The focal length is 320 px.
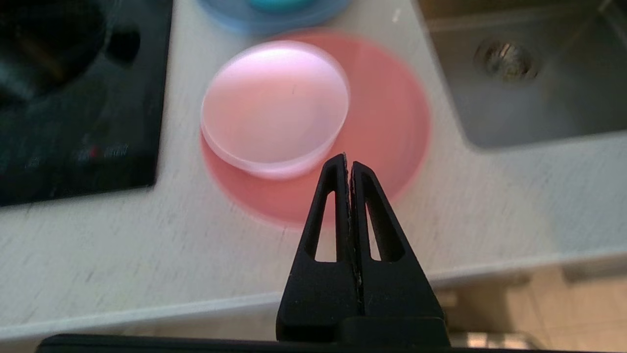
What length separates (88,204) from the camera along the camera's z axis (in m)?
0.305

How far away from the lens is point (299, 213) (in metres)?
0.274

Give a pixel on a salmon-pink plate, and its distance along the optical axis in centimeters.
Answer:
(387, 128), 29.5 centimeters

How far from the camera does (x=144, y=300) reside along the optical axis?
0.268 m

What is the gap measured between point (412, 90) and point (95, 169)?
0.319 m

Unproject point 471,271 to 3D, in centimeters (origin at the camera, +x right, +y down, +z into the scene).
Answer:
(13.2, 7.6, 26.3)

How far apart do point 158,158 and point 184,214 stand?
7.0cm

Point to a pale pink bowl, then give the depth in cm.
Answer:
(274, 105), 31.5 cm

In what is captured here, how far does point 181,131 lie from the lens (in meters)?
0.331

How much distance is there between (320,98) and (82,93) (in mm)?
268

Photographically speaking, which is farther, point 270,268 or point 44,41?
point 44,41

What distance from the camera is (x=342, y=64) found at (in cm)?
32.6

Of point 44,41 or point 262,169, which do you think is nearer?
point 262,169

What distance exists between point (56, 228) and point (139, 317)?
0.408 ft

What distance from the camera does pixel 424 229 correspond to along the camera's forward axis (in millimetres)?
276

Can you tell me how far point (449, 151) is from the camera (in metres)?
0.301

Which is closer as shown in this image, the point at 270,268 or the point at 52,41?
the point at 270,268

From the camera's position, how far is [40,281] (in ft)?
0.913

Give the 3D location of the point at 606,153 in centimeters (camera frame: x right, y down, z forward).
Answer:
(27.4, -2.5, 29.5)
